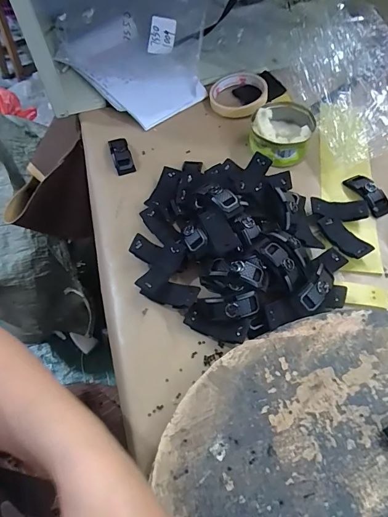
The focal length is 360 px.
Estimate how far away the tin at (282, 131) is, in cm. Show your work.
Endpoints: (250, 131), (314, 130)
Physical size ≈ 8.7 cm
Apparent size = √((314 - 250)² + (131 - 130)²) = 64 px
Distance from the camera = focal length × physical size / apparent size = 360 × 8.7 / 64 = 48.9 cm
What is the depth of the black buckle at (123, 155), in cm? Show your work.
Endpoints: (116, 139), (127, 174)
Physical size ≈ 5.1 cm
Apparent size = √((127 - 116)² + (174 - 139)²) = 37 px
Distance from the camera = focal length × physical size / apparent size = 360 × 5.1 / 37 = 49.6 cm
